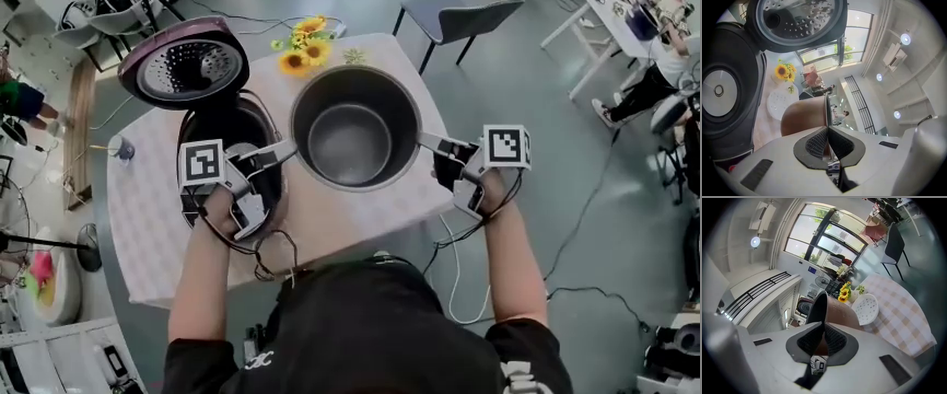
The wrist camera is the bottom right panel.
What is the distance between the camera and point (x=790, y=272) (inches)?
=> about 128.2 in
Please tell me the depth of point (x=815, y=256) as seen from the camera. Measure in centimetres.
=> about 291.2 cm
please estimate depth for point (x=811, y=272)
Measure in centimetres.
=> about 321.5 cm
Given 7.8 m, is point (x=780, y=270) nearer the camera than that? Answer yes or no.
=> yes
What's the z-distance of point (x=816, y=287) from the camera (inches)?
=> about 135.8 in
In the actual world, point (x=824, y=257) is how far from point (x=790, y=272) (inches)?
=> about 88.8 in
